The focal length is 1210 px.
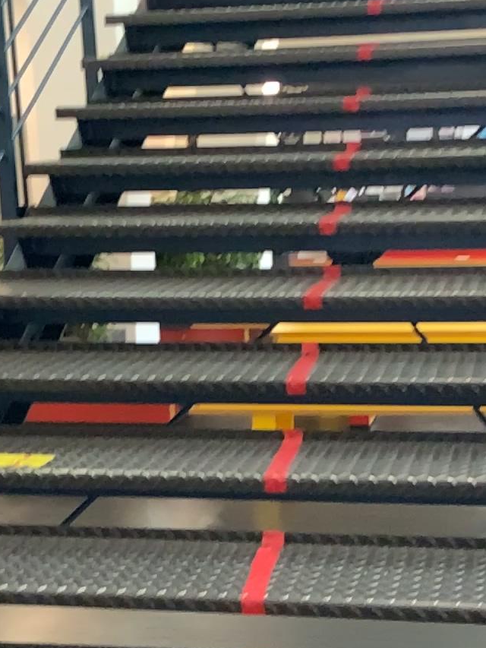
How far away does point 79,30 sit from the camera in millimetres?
4437

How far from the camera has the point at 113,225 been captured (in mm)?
3600

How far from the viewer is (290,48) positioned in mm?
4454

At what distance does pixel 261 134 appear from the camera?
4.04 m

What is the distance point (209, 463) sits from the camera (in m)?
2.89

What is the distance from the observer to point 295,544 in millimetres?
2608

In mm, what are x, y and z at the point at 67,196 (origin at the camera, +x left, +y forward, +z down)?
(544, 3860, -394)

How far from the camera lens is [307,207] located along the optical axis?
358cm

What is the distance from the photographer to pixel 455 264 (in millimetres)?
3195

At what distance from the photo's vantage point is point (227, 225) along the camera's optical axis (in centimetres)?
353

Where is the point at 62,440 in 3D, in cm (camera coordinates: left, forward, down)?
(46, 307, 30)

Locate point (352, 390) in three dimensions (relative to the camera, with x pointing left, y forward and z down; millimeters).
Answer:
(-270, 2967, 163)
